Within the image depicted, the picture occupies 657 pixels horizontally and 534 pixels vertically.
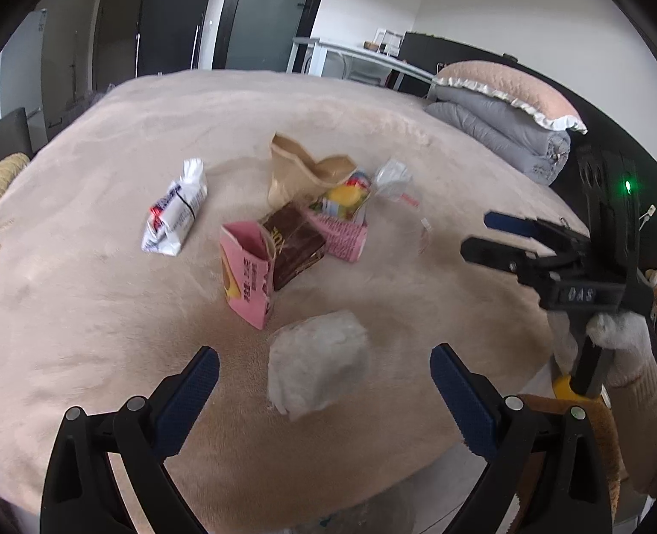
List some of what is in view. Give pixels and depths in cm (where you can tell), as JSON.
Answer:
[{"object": "crumpled translucent white plastic wrapper", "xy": [316, 363], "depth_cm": 13.0}, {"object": "tan paper bag", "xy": [307, 170], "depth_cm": 19.2}, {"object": "pink printed carton", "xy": [247, 272], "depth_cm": 14.2}, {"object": "dark brown snack packet", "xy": [294, 243], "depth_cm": 19.2}, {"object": "black band", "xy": [186, 203]}, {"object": "beige plush bed", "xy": [89, 315]}]

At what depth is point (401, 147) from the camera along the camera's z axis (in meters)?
0.507

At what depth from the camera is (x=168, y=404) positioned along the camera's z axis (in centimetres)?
6.5

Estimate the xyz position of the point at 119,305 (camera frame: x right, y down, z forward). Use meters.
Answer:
(-0.151, 0.026, 0.146)

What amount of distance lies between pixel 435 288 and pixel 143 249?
0.878 feet

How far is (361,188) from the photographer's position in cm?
29.3

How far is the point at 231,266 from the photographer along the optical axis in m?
0.148

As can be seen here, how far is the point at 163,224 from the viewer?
0.575 feet

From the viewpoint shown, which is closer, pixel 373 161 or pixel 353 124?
pixel 373 161

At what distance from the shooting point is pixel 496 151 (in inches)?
33.77

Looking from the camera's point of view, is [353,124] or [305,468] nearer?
[305,468]

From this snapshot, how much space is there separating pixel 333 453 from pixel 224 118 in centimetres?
51.8

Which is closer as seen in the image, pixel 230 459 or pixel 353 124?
pixel 230 459

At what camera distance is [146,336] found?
0.454 ft

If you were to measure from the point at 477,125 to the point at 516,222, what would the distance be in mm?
1023

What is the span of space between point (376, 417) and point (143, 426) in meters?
0.132

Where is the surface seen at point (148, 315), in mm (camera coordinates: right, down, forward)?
(-124, 32, 149)

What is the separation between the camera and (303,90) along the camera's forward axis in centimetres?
68.4
